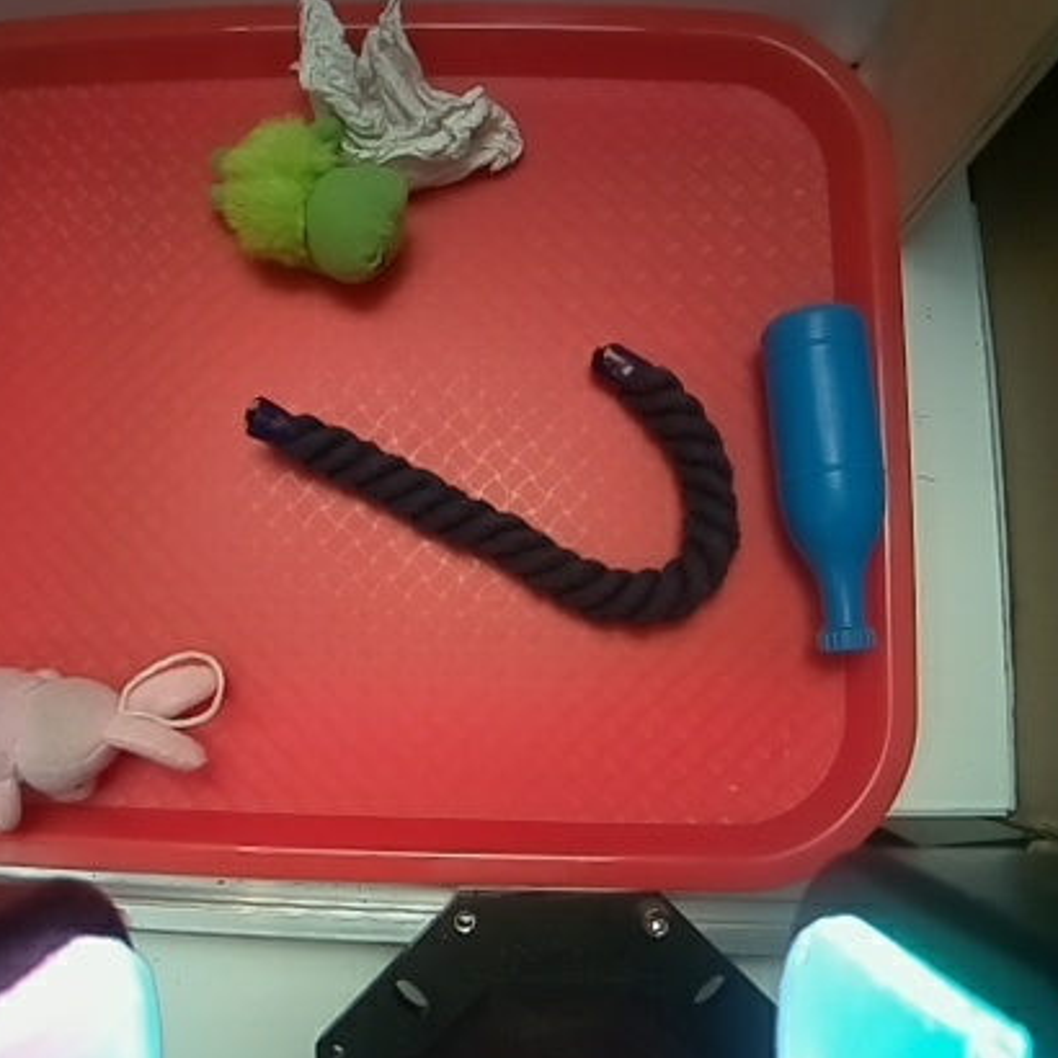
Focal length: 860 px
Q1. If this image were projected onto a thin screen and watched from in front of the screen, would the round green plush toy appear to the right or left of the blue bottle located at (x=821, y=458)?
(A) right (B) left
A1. B

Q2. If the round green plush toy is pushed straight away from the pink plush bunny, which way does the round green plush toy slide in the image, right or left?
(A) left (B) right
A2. B

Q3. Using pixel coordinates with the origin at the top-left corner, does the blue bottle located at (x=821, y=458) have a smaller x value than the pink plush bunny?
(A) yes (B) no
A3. B

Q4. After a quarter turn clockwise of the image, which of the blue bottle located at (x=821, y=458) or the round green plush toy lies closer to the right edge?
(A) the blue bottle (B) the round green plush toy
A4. B

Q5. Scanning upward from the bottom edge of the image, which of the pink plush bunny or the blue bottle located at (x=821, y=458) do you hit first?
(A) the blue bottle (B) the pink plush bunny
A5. B

